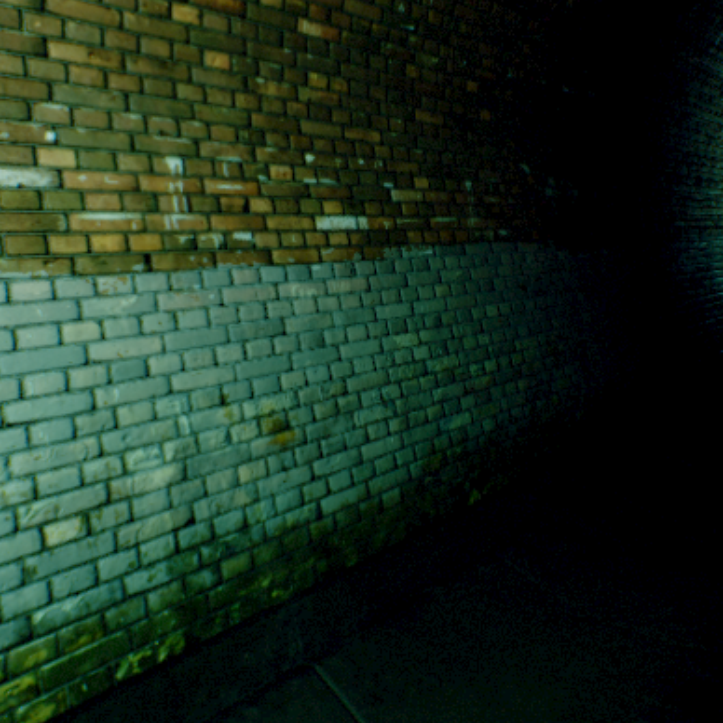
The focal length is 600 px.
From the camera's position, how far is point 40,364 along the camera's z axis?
2413 mm

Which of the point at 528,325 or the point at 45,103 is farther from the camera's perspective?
the point at 528,325

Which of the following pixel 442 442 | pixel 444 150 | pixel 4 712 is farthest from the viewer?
pixel 444 150

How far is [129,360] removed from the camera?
2.62m

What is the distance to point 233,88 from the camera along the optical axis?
2.99 metres

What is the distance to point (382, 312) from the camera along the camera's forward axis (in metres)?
3.53

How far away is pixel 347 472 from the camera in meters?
3.23

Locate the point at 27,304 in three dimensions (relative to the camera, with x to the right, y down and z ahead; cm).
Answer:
(-129, -24, 240)

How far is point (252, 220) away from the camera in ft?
10.0

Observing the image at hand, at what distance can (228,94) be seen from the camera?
2978mm

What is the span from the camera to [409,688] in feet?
8.76

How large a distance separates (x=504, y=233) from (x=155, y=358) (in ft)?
9.13

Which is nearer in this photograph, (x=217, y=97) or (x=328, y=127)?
(x=217, y=97)

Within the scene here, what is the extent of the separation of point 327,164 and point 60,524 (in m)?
2.20

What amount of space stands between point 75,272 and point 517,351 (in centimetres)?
292

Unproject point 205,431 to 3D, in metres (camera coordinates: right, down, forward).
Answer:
(-0.69, 0.29, 2.79)

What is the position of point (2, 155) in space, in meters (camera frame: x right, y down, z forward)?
(-1.41, -0.83, 2.38)

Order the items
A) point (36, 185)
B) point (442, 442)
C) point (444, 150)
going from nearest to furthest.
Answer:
point (36, 185)
point (442, 442)
point (444, 150)

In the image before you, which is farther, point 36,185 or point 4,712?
point 36,185

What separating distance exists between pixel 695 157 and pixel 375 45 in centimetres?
542

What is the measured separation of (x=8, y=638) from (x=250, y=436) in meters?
1.11

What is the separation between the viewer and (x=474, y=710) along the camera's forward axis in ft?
8.40

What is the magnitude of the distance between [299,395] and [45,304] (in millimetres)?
1213
